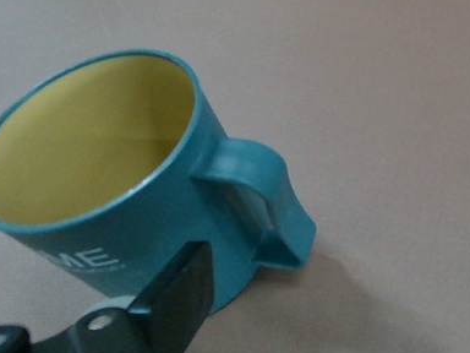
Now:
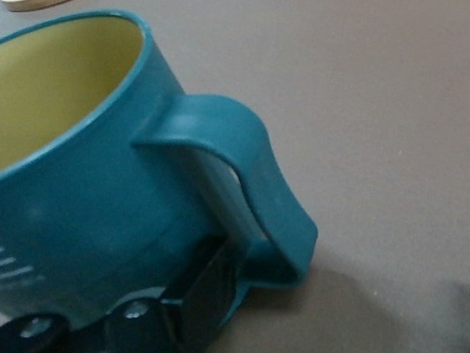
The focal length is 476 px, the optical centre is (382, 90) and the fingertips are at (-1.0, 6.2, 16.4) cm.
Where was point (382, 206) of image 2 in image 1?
[366, 206]
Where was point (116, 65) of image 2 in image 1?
[166, 97]
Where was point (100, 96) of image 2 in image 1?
[156, 123]
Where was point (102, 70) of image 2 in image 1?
[152, 96]
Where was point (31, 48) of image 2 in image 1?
[93, 76]
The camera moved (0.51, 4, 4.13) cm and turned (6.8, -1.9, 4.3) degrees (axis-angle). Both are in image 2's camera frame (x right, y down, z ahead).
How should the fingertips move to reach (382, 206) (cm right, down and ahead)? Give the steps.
Match in image 1: (366, 206)
Lens distortion: small
With the camera's turn undone = (366, 206) rotated by (-6.8, 1.9, -4.3) degrees = (393, 268)
Disparity in y = 268 - 206 = 62 px
Pixels from centre = 268 - 90 = 178 px
Depth = (focal length × move down - pixels from centre × move ahead) / disparity = (476 × 4 - 178 × 4.13) / 62 = (1904 - 735.14) / 62 = 1168.86 / 62 = 18.9 cm
Right of the camera = (x - centre x) × depth / focal length = (382 - 382) × 18.9 / 476 = 0.0 cm
Down from the camera = (y - centre y) × depth / focal length = (206 - 90) × 18.9 / 476 = 4.6 cm
Offset = (right, down, depth) - fingertips = (0.0, 4.6, 18.9) - (-1.0, 6.2, 16.4) = (1.0, -1.6, 2.5) cm
Would closing now pinch that exact spot? no
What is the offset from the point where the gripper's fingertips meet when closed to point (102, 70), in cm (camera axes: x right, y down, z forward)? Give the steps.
Match in image 1: (152, 96)
Lens distortion: small
With the camera's turn undone = (152, 96) rotated by (-6.8, 1.9, -4.3) degrees = (172, 169)
Disparity in y = 169 - 70 = 99 px
Pixels from centre = 169 - 90 = 79 px
Depth = (focal length × move down - pixels from centre × move ahead) / disparity = (476 × 4 - 79 × 4.13) / 99 = (1904 - 326.27) / 99 = 1577.73 / 99 = 15.9 cm
Right of the camera = (x - centre x) × depth / focal length = (102 - 382) × 15.9 / 476 = -9.4 cm
Down from the camera = (y - centre y) × depth / focal length = (70 - 90) × 15.9 / 476 = -0.7 cm
Offset = (right, down, depth) - fingertips = (-9.4, -0.7, 15.9) - (-1.0, 6.2, 16.4) = (-8.4, -6.9, -0.5) cm
Would closing now pinch that exact spot? no
